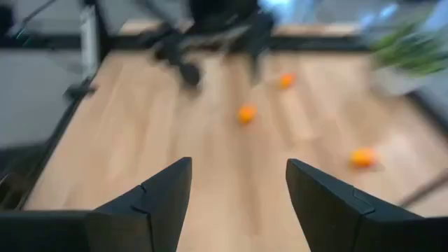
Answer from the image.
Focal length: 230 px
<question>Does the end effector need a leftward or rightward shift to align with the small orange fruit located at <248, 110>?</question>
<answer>right</answer>
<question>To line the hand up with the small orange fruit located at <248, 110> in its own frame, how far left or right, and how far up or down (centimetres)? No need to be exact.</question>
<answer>right 4 centimetres, then down 7 centimetres</answer>
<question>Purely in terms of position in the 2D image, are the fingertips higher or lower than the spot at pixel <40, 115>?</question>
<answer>lower</answer>
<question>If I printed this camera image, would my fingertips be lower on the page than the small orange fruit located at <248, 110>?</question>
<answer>yes</answer>
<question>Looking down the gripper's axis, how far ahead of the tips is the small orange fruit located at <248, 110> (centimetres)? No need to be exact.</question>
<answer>33 centimetres</answer>
